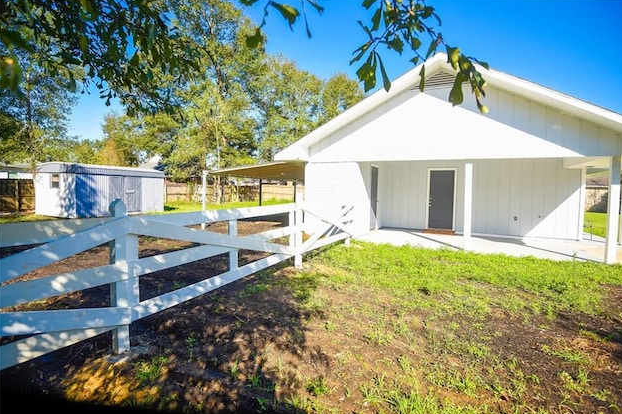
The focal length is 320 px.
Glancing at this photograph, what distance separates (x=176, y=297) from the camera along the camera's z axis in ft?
11.0

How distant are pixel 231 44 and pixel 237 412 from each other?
30.0 m

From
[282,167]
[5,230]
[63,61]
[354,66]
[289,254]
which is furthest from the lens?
[282,167]

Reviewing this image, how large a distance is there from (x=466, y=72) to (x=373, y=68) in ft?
1.44

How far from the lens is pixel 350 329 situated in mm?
3612

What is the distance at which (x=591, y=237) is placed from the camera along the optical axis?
410 inches

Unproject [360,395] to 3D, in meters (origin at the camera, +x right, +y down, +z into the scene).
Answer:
(0.38, 1.45, 2.47)

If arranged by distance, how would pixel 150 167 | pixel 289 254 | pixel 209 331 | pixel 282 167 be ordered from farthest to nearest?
1. pixel 150 167
2. pixel 282 167
3. pixel 289 254
4. pixel 209 331

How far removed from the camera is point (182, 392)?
2.39 m

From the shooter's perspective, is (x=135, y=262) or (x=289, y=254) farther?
(x=289, y=254)

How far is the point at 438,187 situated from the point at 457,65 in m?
10.6

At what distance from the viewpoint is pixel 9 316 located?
203 centimetres

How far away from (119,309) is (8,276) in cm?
92

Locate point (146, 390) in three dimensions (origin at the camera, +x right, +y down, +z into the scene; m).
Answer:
(-1.20, 1.34, 2.38)

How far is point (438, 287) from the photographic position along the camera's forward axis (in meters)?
5.18

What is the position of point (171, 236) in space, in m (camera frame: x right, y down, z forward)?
(-1.39, 0.29, 3.23)

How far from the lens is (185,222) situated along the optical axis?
347cm

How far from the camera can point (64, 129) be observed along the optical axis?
20.1m

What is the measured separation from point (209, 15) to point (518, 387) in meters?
30.5

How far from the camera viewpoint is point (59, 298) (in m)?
4.31

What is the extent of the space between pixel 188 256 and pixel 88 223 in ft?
3.63

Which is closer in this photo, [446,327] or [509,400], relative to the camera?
[509,400]

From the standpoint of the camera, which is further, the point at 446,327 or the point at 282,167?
the point at 282,167
